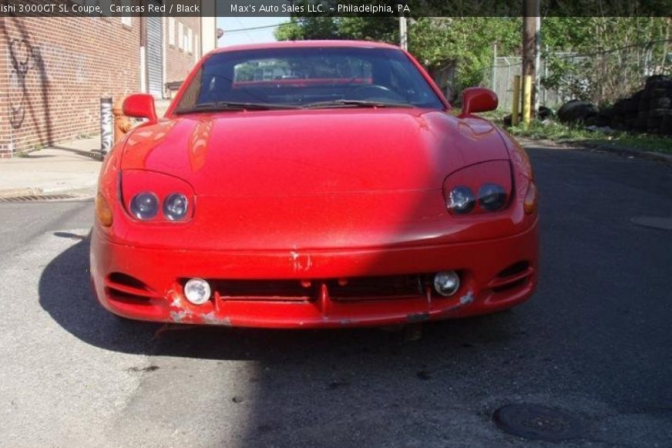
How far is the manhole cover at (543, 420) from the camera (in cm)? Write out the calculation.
Endpoints: (492, 417), (583, 427)
Actual span ≈ 34.7 cm
Span in the image = √((583 − 492)² + (427 − 417)²) = 92 px
Focal length ≈ 870 px
Depth = focal length × actual span ÷ span in the image = 870 × 34.7 ÷ 92 = 328.1 cm
